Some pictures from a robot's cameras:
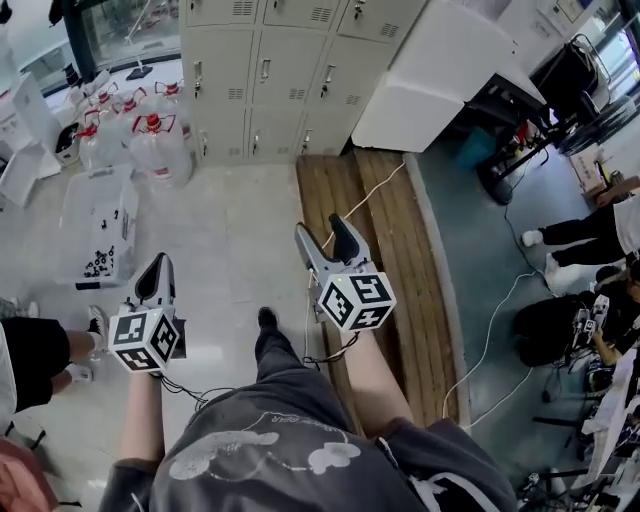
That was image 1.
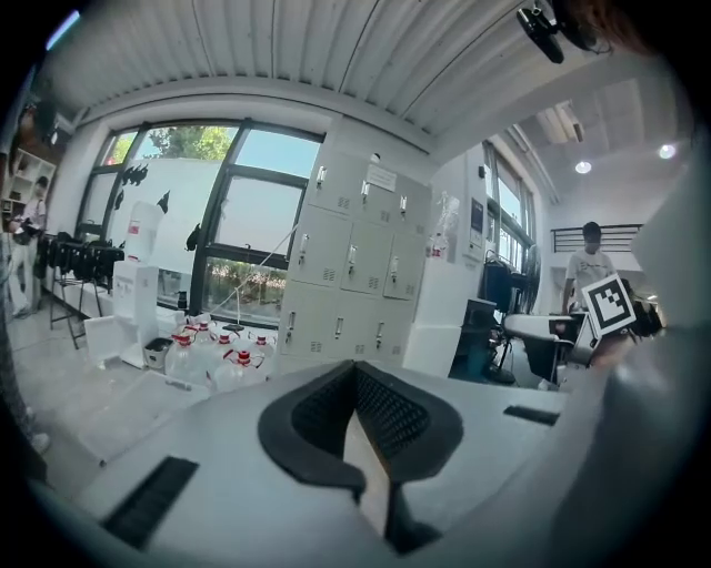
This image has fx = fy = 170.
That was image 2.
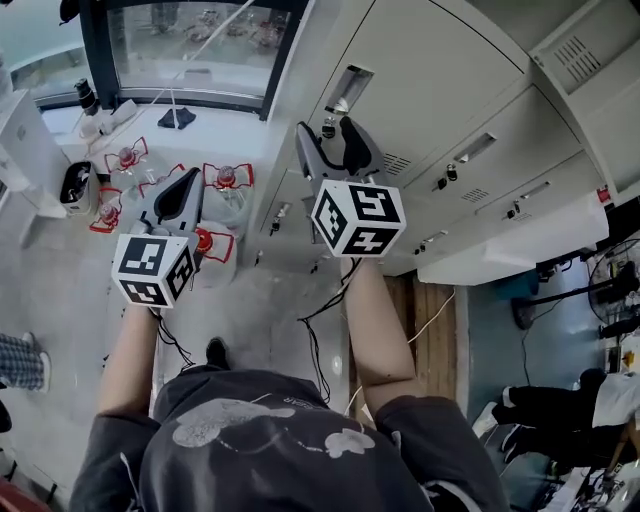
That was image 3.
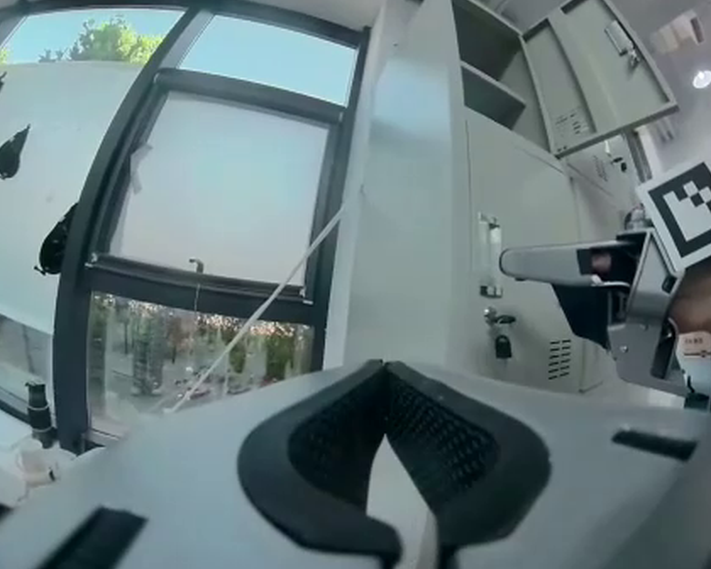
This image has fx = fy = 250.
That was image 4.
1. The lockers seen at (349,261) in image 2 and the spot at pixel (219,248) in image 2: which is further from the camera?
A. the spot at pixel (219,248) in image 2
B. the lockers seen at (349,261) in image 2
A.
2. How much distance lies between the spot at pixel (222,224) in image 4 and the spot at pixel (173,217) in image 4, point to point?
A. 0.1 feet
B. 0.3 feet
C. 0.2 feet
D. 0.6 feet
D.
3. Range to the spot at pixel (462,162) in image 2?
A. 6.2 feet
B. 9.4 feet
A.
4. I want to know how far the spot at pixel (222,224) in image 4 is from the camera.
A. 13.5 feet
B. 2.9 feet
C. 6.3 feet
B.
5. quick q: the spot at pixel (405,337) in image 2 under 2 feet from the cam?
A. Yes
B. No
B.
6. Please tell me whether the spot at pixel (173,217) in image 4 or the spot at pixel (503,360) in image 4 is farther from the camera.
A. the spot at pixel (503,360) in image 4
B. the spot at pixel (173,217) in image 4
B.
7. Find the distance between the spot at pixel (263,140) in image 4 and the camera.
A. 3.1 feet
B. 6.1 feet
A.
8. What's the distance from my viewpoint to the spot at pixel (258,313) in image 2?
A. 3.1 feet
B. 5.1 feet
B.
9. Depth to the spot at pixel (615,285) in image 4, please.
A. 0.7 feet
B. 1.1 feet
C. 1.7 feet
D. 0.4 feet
D.
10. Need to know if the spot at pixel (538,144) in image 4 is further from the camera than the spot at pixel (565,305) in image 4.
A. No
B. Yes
B.
